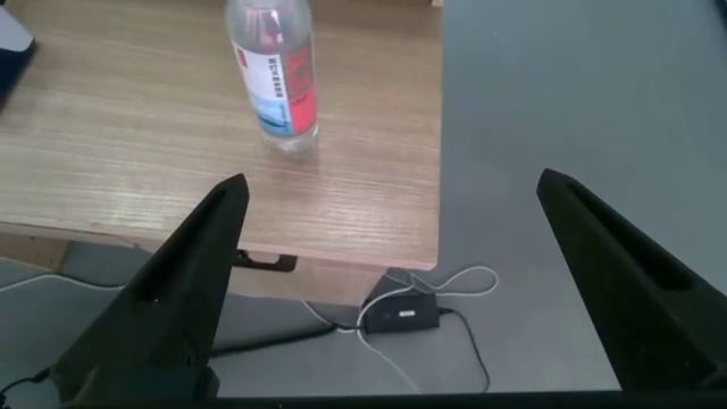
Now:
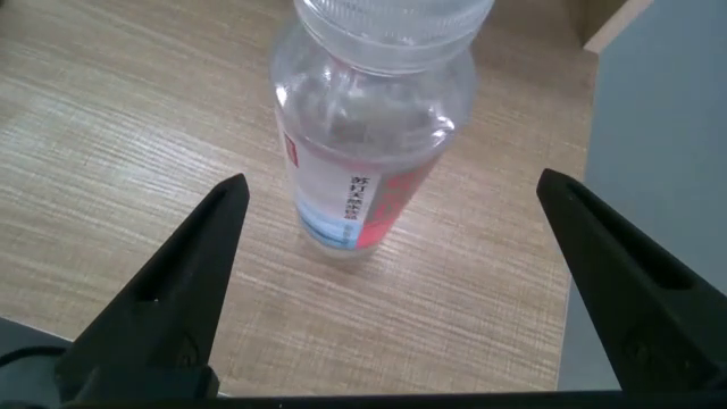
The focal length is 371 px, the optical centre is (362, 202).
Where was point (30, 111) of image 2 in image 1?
[77, 109]
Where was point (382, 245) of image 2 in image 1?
[319, 145]
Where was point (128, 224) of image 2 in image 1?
[157, 161]
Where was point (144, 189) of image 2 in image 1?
[162, 140]
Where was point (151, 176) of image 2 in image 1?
[164, 132]
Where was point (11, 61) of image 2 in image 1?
[57, 82]
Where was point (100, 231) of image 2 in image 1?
[141, 168]
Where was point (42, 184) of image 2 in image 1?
[97, 149]
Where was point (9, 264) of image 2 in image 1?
[91, 195]
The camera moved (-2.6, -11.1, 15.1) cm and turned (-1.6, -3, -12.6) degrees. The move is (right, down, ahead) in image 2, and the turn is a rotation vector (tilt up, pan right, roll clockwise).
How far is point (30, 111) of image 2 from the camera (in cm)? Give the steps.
Same point in image 1: (77, 109)
Lens distortion: small
Without the rotation = (77, 109) rotated by (1.6, 3, 12.6) degrees = (131, 45)
Disparity in x = 131 - 30 = 101 px
Pixels from centre = 131 - 362 = -231 px
Depth = (focal length * move right - pixels from centre * move ahead) / disparity = (371 * (-2.6) - (-231) * 15.1) / 101 = (-964.6 - (-3488.1)) / 101 = 2523.5 / 101 = 25.0 cm
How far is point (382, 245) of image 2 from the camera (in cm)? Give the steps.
Same point in image 1: (319, 145)
Lens distortion: small
Without the rotation = (319, 145) rotated by (1.6, 3, 12.6) degrees = (353, 129)
Disparity in y = 129 - 245 = -116 px
Pixels from centre = 129 - 202 = -73 px
Depth = (focal length * move down - pixels from centre * move ahead) / disparity = (371 * (-11.1) - (-73) * 15.1) / (-116) = (-4118.1 - (-1102.3)) / (-116) = -3015.8 / (-116) = 26.0 cm
